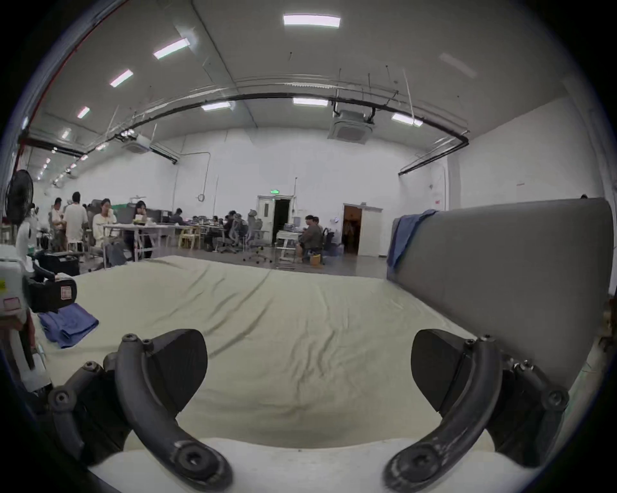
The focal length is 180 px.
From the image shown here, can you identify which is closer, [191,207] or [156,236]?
[156,236]

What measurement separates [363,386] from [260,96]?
182.40 inches

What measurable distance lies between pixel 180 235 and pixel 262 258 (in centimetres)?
274.9

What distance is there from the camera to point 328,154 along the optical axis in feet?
22.708

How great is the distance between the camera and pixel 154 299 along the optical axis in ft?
1.828

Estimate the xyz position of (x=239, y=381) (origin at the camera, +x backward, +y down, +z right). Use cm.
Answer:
(-30.6, 29.0, -14.9)

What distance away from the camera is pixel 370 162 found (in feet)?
22.682

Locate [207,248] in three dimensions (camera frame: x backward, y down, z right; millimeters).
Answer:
(-4823, 44, -2950)

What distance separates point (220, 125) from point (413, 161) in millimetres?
8753

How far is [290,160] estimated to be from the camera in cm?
695.8

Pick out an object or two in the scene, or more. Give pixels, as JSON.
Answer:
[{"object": "shirt", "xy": [67, 325]}]

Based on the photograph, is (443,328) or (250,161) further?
(250,161)

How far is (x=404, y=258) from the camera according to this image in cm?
109.6

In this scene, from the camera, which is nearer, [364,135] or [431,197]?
[364,135]

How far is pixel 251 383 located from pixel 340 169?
764.7 cm

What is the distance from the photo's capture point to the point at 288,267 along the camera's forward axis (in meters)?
3.944

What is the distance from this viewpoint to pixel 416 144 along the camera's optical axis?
6.337 meters

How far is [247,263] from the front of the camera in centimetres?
391.6
